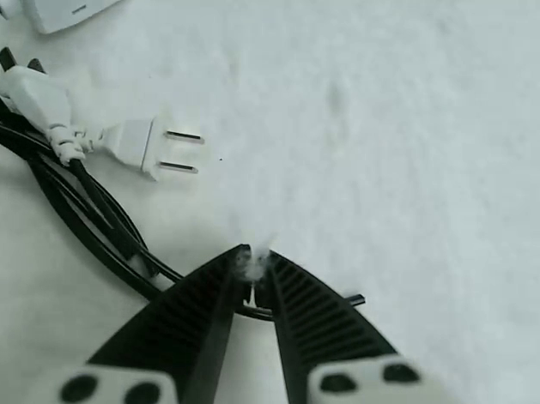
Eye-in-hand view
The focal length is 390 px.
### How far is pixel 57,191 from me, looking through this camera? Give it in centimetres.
Around 15.3 cm.

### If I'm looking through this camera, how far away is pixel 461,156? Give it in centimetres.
15.5 cm.

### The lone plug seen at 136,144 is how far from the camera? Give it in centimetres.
Looks like 15.5 cm.

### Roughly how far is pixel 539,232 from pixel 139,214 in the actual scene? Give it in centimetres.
15.3 cm

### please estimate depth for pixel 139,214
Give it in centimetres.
Roughly 15.4 cm.

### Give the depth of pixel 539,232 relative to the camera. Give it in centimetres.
Roughly 14.8 cm from the viewpoint.

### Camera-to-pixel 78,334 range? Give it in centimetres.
It's roughly 14.5 cm from the lens.

